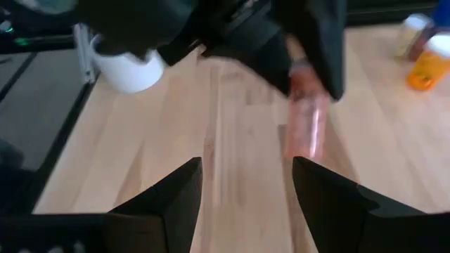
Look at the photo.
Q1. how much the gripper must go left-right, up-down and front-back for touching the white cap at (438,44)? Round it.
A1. Move the gripper 26 centimetres to the right, 5 centimetres up and 21 centimetres forward.

